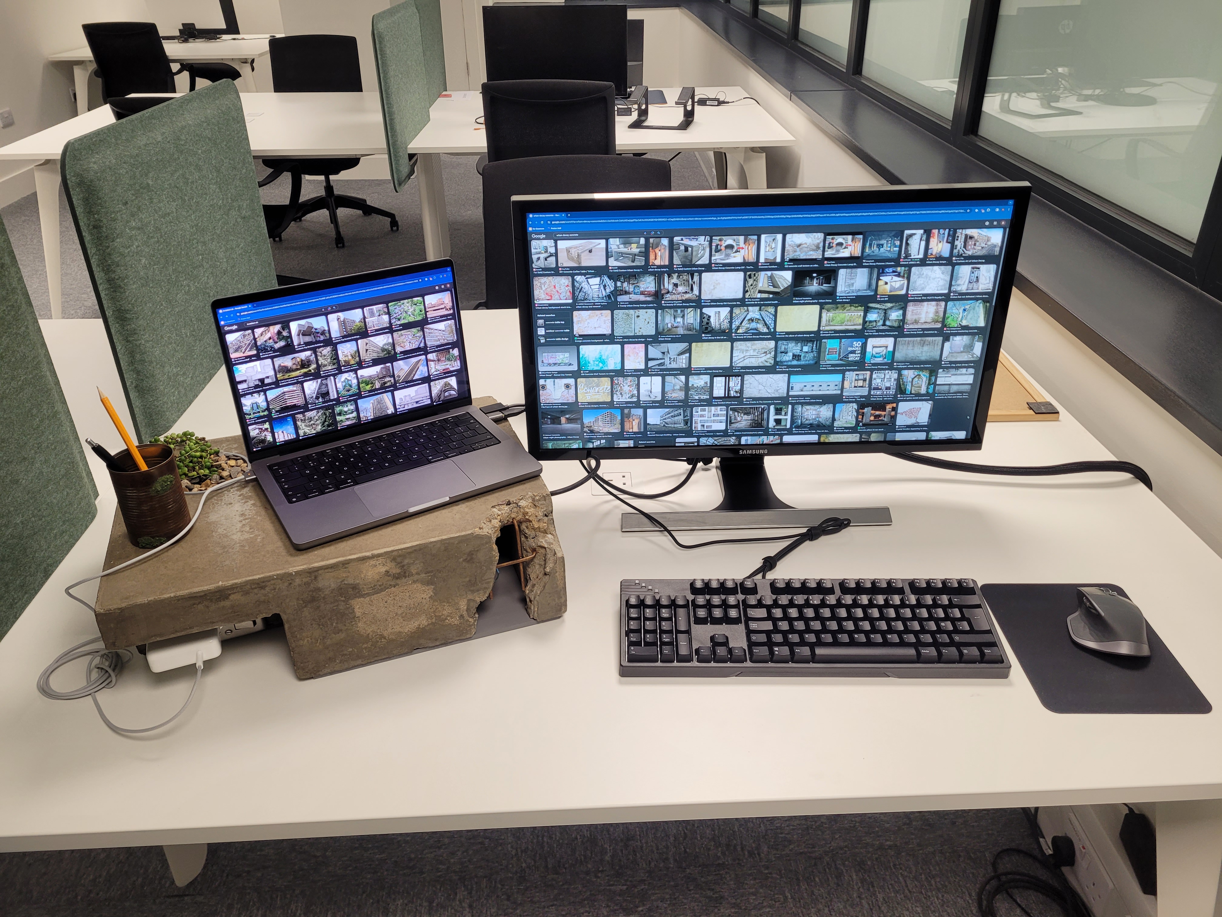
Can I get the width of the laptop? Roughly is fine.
36 centimeters
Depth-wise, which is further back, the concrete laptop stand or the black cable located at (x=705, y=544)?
the black cable
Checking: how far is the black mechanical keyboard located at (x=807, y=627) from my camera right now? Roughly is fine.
128 centimeters
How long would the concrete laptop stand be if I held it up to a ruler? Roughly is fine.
50 centimeters
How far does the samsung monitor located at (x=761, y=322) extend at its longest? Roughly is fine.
58 centimeters
